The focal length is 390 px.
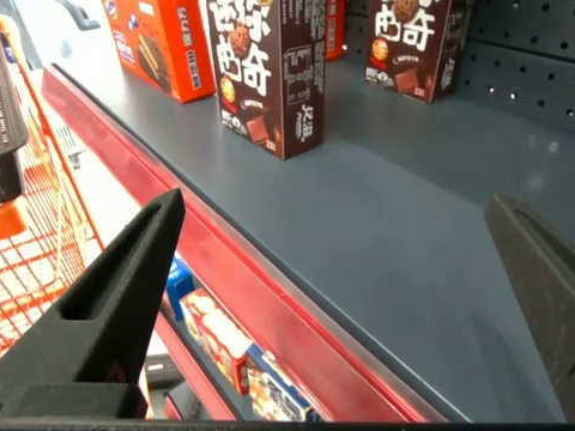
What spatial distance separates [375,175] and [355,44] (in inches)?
10.58

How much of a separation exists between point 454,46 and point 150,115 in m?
0.308

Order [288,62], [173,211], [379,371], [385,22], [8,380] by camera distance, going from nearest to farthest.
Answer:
[8,380] → [173,211] → [379,371] → [288,62] → [385,22]

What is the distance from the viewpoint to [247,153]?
33.1cm

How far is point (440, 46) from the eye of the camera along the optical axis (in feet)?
1.194

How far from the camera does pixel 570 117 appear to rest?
0.333 metres

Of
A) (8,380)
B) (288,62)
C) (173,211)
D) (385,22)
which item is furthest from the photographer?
(385,22)

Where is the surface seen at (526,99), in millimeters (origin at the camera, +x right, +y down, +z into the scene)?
(229, -111, 356)

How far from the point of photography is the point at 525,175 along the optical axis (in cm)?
29.5

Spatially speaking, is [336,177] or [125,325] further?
[336,177]

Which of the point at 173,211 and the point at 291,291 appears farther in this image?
the point at 291,291

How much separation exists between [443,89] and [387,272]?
25.9 centimetres

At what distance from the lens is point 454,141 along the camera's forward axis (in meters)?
0.337

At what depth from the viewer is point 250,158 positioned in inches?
12.82

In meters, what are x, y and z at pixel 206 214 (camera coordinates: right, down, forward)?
(-0.056, 0.000, 0.281)

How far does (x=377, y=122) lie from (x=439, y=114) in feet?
0.216

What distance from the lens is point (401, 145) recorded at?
0.334 m

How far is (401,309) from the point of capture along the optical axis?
211 millimetres

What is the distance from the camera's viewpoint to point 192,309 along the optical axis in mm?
594

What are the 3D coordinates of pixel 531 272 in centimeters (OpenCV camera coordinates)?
(6.3, 1.5, 9.5)

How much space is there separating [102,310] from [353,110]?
1.150 feet

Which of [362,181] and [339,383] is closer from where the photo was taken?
[339,383]

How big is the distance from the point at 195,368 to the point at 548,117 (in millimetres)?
608
